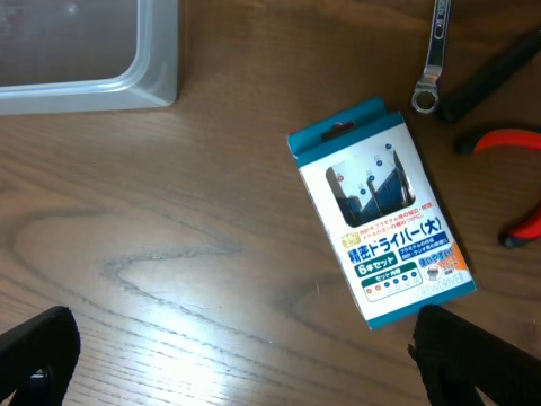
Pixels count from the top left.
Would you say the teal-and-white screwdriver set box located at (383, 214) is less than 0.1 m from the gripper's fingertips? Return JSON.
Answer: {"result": false}
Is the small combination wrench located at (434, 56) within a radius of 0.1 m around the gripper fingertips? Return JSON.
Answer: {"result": false}
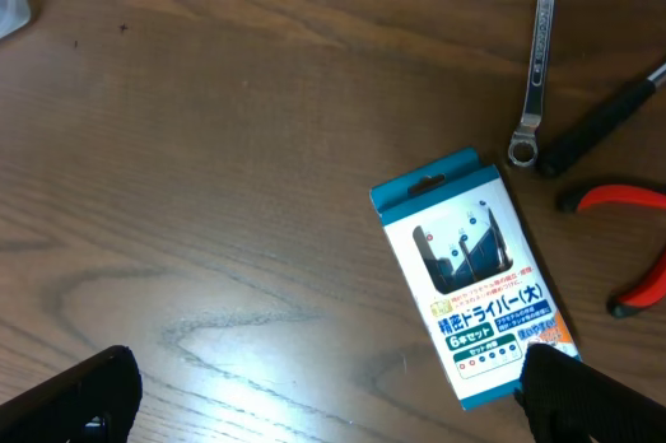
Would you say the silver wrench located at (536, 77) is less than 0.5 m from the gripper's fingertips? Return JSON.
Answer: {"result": true}
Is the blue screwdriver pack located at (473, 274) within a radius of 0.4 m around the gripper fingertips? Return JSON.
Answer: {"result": true}
